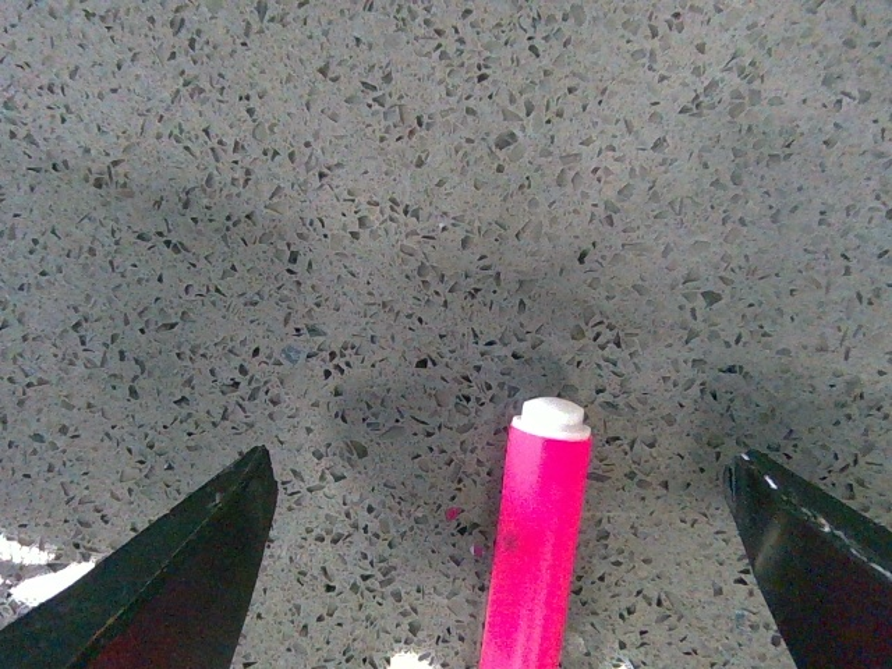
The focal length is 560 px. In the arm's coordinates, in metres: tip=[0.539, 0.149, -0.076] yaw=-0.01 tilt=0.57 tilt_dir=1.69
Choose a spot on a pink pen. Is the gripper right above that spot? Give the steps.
Pink pen: pixel (549, 438)
Going straight down, the gripper lands at: (489, 454)
Gap right in the image ≈ 0.011 m
Gap up in the image ≈ 0.004 m
Image right, in the arm's axes = (cos(yaw), sin(yaw)) = (cos(-0.01), sin(-0.01)) = (1.000, -0.010)
Image up, in the arm's axes = (-sin(yaw), cos(yaw)) = (0.010, 1.000)
Move = gap right × image right + gap up × image up = 0.011 × (1.000, -0.010) + 0.004 × (0.010, 1.000) = (0.011, 0.004) m
New position = tip + move = (0.539, 0.149) + (0.011, 0.004) = (0.550, 0.153) m
Length of the move = √(0.011² + 0.004²) = 0.012 m
Lined up (within 0.02 m)? 0.012 < 0.02, so yes
